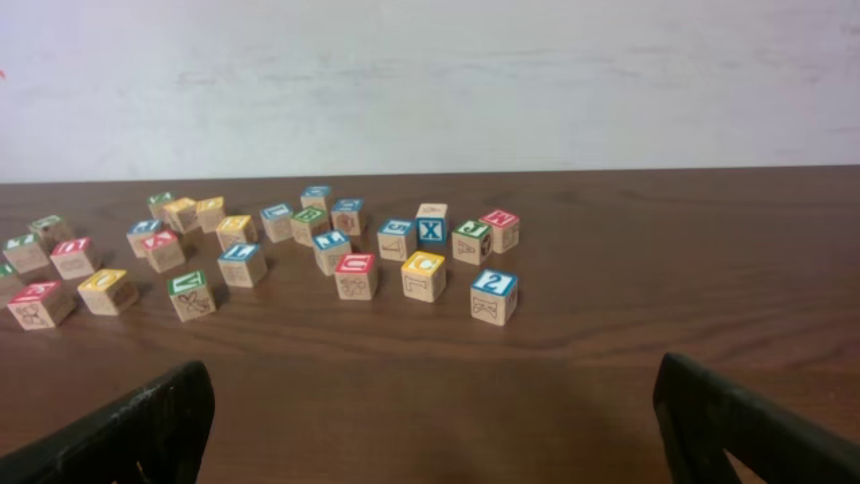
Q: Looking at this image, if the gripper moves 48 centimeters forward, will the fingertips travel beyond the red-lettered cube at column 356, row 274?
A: yes
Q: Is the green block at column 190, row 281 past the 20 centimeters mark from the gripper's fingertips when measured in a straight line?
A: yes
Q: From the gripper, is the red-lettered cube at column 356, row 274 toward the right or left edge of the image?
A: left
